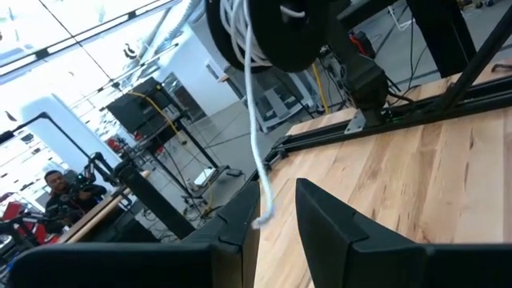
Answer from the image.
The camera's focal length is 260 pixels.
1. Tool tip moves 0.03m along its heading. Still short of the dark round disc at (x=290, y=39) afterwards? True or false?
true
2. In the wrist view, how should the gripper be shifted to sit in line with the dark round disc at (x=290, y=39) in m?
Just 0.006m to the right and 0.062m up.
